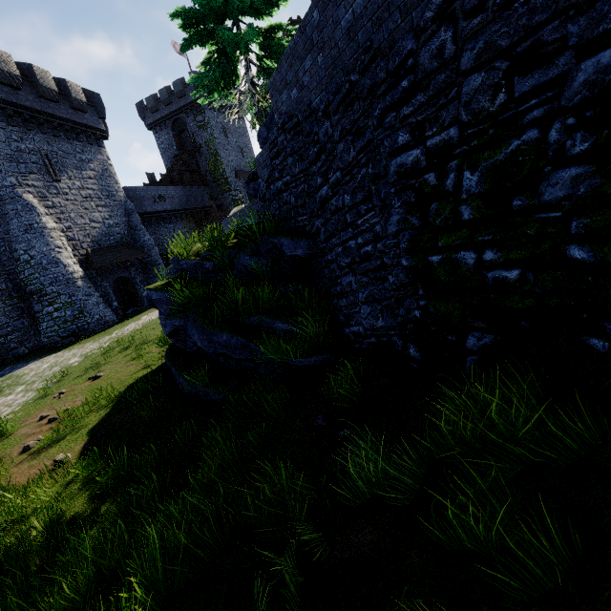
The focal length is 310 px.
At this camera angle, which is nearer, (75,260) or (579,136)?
(579,136)

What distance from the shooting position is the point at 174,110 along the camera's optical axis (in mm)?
40594

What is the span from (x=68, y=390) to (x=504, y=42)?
1457cm

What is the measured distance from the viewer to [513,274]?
10.3ft

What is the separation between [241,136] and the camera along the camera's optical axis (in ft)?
152

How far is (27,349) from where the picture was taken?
19.7 m

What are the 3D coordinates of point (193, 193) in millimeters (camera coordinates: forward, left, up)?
(38031, 13965, 13965)

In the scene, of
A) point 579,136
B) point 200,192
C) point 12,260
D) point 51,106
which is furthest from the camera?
point 200,192

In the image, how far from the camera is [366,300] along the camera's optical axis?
18.4 ft

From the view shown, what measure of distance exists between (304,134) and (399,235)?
163 inches

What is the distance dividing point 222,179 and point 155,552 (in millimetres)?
45047

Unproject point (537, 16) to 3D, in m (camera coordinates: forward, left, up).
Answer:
(2.64, -2.00, 2.49)

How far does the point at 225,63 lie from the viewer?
35.7 feet

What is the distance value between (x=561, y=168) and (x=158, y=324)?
18848 mm

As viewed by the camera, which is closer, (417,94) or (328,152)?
(417,94)

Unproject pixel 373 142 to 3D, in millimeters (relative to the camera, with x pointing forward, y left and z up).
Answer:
(4863, -1087, 2591)

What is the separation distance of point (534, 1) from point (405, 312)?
3446 millimetres

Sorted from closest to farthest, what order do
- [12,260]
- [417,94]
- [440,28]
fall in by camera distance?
[440,28] → [417,94] → [12,260]

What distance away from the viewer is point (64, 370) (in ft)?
42.7

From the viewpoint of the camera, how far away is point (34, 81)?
19.7 metres

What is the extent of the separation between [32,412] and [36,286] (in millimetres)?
12339

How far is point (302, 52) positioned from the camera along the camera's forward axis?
621 cm

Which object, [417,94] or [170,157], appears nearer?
[417,94]
